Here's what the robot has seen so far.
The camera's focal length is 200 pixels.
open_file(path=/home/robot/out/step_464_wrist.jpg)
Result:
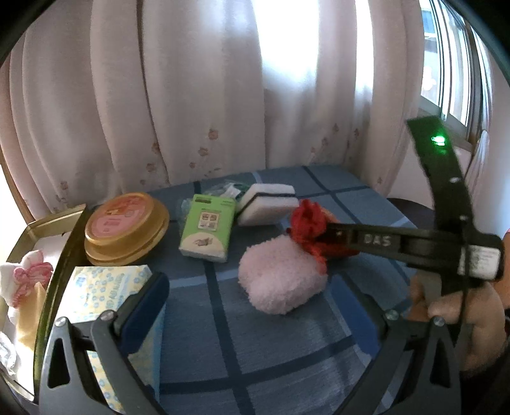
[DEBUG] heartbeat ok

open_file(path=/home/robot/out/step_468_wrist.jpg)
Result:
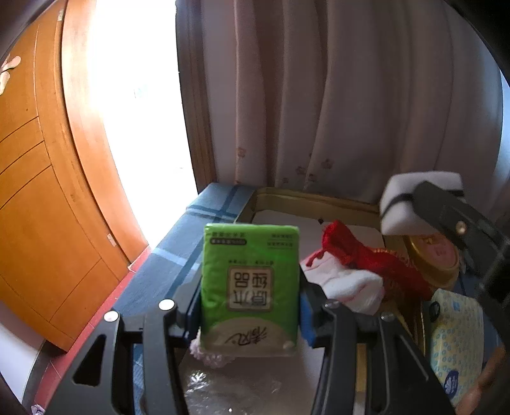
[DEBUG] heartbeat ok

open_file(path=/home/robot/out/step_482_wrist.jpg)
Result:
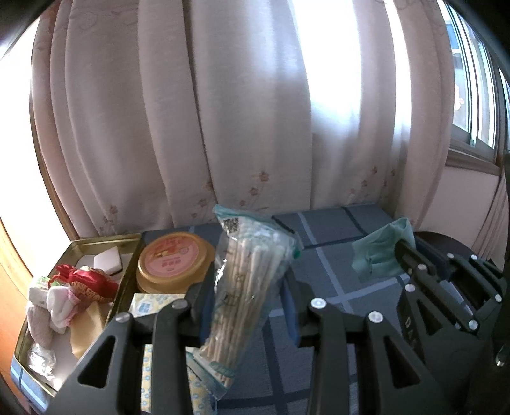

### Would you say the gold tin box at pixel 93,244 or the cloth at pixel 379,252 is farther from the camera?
the gold tin box

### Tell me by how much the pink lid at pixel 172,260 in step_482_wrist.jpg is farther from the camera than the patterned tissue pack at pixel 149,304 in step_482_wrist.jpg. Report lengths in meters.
~0.060 metres

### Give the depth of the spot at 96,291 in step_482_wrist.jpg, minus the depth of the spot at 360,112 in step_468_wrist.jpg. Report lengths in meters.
-0.049 metres

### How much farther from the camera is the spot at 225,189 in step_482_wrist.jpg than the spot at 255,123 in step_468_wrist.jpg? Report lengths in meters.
0.081 metres

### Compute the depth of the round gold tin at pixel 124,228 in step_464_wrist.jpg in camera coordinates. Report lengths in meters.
~0.169 metres

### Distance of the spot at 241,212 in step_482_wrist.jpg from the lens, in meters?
~0.127 metres

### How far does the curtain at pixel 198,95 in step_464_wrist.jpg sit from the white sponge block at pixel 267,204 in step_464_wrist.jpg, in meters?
~0.202 metres

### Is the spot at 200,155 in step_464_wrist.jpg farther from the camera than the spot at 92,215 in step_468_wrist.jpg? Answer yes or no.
no

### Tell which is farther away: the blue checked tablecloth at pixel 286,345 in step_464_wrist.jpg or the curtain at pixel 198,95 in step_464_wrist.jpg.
the curtain

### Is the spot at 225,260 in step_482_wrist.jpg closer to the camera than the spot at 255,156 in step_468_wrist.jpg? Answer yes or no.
yes

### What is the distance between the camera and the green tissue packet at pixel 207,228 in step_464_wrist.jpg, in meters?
~0.193 metres

